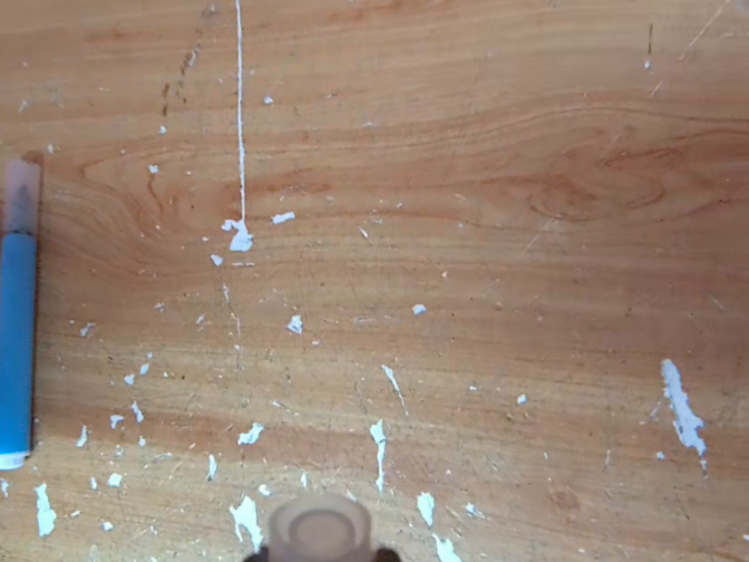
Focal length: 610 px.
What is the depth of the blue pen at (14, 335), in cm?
26.7
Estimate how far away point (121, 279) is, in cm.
28.0
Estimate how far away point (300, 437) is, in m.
0.238
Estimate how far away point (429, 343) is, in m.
0.231
